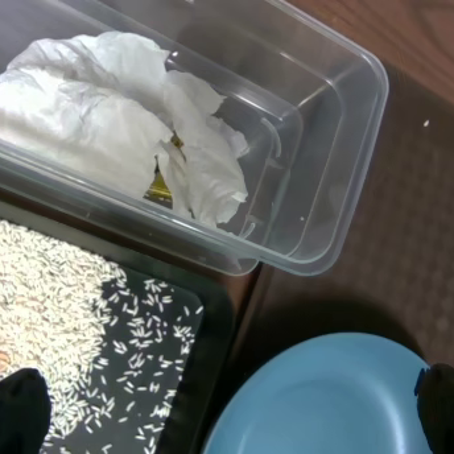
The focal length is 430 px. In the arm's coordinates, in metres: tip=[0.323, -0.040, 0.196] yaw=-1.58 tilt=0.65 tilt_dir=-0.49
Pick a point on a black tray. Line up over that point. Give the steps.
Black tray: pixel (184, 413)
Where the gripper would land: (128, 319)
Error right in the image: about 0.040 m
Error up in the image: about -0.064 m
Image right, in the arm's axes = (cos(yaw), sin(yaw)) = (cos(-1.58), sin(-1.58)) = (-0.009, -1.000)
Image up, in the arm's axes = (-sin(yaw), cos(yaw)) = (1.000, -0.009)
Move = error right * image right + error up * image up = 0.040 * (-0.009, -1.000) + (-0.064) * (1.000, -0.009) = (-0.064, -0.039) m
Goal = tip + move = (0.323, -0.040) + (-0.064, -0.039) = (0.259, -0.079) m
Distance to move = sqrt((-0.064)^2 + (-0.039)^2) = 0.075 m
Lined up already (within 0.02 m)? 0.075 >= 0.02, so no
